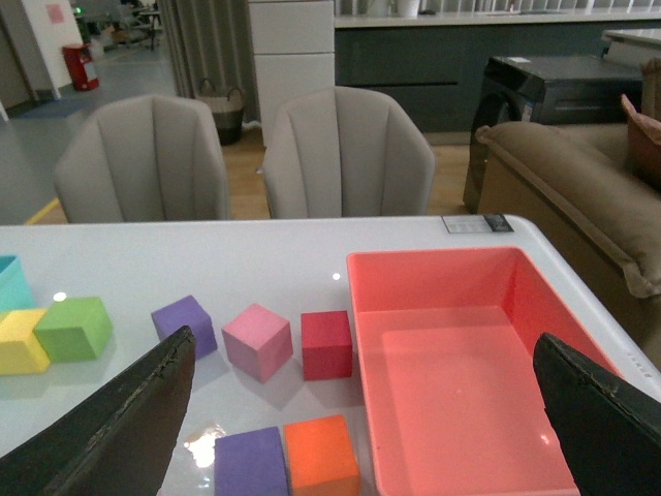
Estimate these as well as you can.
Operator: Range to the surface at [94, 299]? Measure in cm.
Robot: Its depth is about 56.2 cm.
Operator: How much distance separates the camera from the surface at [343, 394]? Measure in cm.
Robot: About 50.6 cm from the camera.
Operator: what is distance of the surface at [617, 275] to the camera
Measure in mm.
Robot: Maybe 987 mm.
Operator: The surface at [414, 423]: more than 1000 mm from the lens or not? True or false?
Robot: false
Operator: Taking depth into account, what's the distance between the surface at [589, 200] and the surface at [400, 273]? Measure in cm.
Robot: Roughly 81.5 cm.
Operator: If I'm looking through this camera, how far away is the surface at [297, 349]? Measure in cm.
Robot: It's roughly 56.6 cm from the lens.
